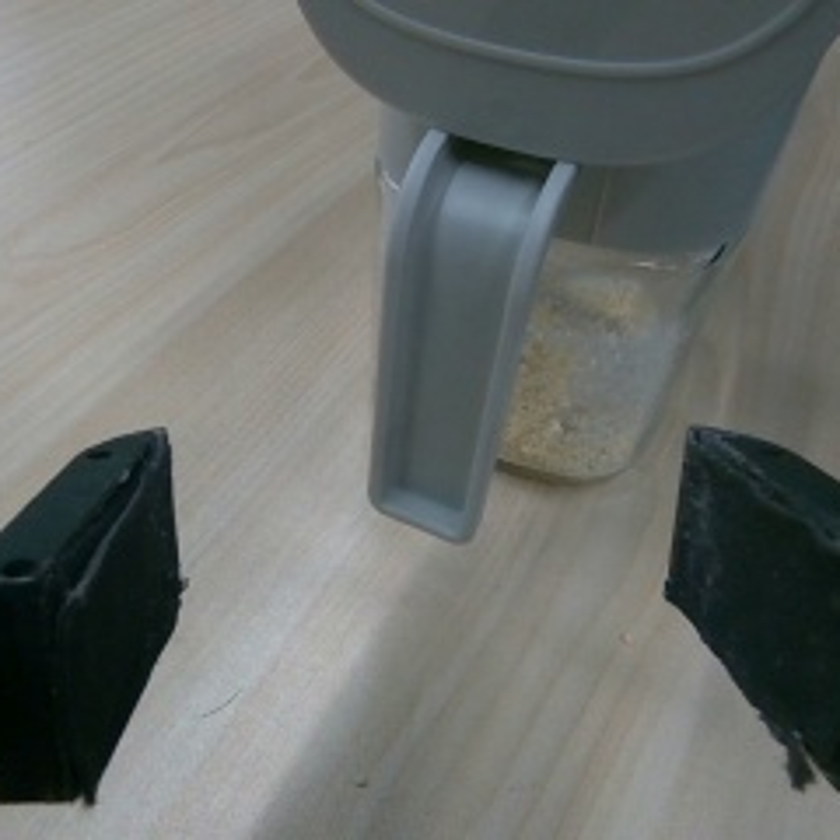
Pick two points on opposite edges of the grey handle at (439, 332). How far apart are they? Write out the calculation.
True size ≈ 2.1 cm
Opposite edges: (384, 317), (516, 354)
Size in pixels = √((516 - 384)² + (354 - 317)²) = 137 px
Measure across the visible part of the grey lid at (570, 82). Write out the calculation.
True size ≈ 5.9 cm
Opposite edges: (358, 82), (806, 82)
Size in pixels = 806 - 358 = 448 px
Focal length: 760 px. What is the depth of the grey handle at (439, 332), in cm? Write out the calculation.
Distance = focal length × true size / size in pixels = 760 × 2.1 / 137 = 11.6 cm
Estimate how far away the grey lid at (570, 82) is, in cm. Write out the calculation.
Distance = focal length × true size / size in pixels = 760 × 5.9 / 448 = 10.0 cm
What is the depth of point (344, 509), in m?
0.178
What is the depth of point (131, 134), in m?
0.293
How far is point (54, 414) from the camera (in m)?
0.196
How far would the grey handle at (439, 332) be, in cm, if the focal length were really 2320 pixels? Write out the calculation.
Distance = focal length × true size / size in pixels = 2320 × 2.1 / 137 = 35.6 cm
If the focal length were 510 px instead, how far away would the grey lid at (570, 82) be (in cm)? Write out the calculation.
Distance = focal length × true size / size in pixels = 510 × 5.9 / 448 = 6.7 cm
